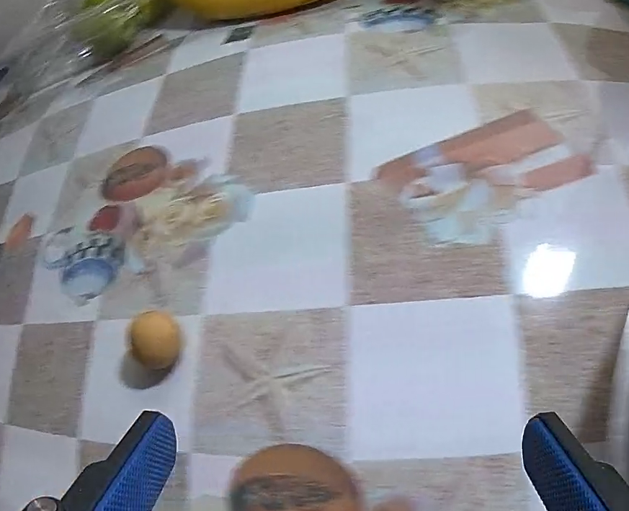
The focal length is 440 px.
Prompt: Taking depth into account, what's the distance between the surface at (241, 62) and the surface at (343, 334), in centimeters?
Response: ~20.0 cm

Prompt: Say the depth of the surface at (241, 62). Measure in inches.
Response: ~10.8 in

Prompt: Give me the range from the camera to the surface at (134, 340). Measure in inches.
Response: ~6.8 in

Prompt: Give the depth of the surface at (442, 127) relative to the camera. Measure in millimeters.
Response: ~208 mm

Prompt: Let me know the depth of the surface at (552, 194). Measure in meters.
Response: ~0.176 m

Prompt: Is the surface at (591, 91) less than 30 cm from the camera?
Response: Yep

